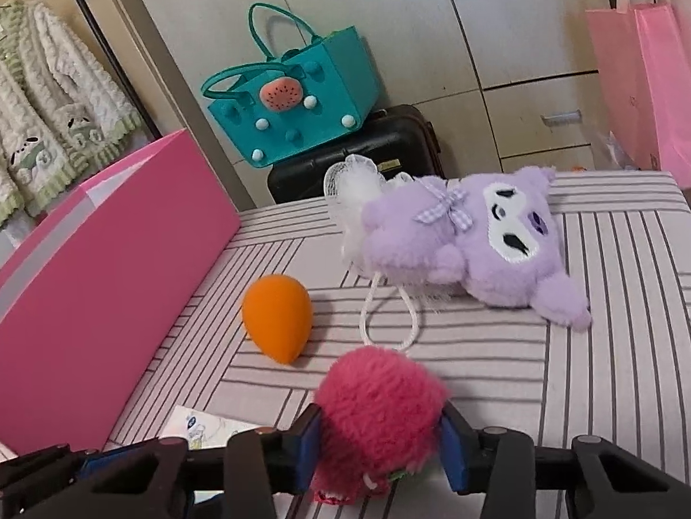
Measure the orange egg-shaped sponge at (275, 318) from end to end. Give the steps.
Real span: about 4.5 cm
Opposite edges: (264, 354), (289, 277)
Apparent span = sqrt((289 - 264)^2 + (354 - 277)^2) = 81 px
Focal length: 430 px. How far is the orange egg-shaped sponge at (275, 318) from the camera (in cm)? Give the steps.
Depth = focal length * real span / apparent span = 430 * 4.5 / 81 = 23.9 cm
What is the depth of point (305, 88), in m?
0.754
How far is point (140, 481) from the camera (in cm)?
7.9
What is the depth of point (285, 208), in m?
0.385
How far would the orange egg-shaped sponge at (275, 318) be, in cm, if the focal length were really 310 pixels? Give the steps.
Depth = focal length * real span / apparent span = 310 * 4.5 / 81 = 17.2 cm
